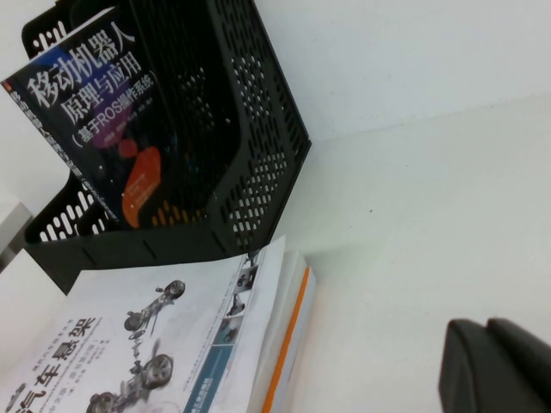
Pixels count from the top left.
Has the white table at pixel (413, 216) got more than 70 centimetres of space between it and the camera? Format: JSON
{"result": false}

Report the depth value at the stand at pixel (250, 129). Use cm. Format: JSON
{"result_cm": 55.7}

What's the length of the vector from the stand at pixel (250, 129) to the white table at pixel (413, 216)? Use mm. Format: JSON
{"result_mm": 192}

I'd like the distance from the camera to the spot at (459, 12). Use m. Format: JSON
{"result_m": 0.538}

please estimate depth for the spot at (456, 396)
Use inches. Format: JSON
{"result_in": 4.2}

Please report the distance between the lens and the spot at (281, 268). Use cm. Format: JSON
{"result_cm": 42.1}

